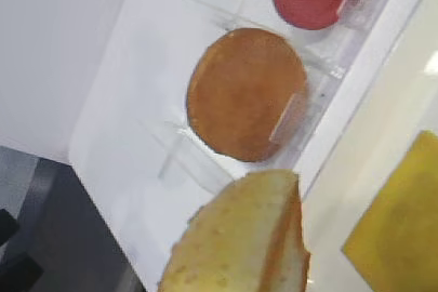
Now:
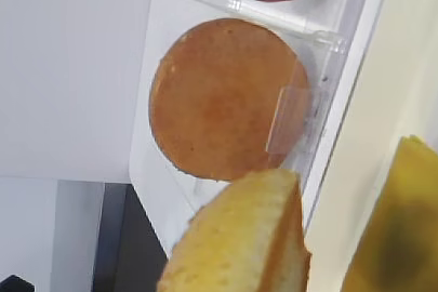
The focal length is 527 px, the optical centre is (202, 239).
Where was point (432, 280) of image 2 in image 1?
[432, 223]
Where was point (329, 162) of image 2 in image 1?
[330, 153]
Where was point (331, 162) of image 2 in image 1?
[332, 153]
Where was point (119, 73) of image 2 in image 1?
[81, 57]
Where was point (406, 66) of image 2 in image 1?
[398, 94]
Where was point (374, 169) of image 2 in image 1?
[359, 164]
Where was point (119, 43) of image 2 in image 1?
[87, 30]
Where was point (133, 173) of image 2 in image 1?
[74, 155]
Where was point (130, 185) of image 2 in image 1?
[67, 166]
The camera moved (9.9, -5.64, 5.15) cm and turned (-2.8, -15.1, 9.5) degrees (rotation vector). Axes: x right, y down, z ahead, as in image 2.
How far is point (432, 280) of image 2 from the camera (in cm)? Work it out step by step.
Match in image 1: (432, 223)
Lens distortion: small
With the camera's turn undone = (432, 223) rotated by (2.8, 15.1, -9.5) degrees = (615, 135)
Disparity in x = 615 - 432 = 183 px
Pixels from centre = 615 - 202 = 413 px
Depth = (focal length × move right - pixels from centre × move ahead) / disparity = (527 × 9.9 - 413 × 5.15) / 183 = (5217.3 - 2126.95) / 183 = 3090.35 / 183 = 16.9 cm
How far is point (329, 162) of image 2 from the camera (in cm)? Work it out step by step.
Match in image 1: (330, 153)
Lens distortion: small
With the camera's turn undone = (330, 153) rotated by (2.8, 15.1, -9.5) degrees = (472, 81)
Disparity in x = 472 - 329 = 143 px
Pixels from centre = 472 - 202 = 270 px
Depth = (focal length × move right - pixels from centre × move ahead) / disparity = (527 × 9.9 - 270 × 5.15) / 143 = (5217.3 - 1390.5) / 143 = 3826.8 / 143 = 26.8 cm
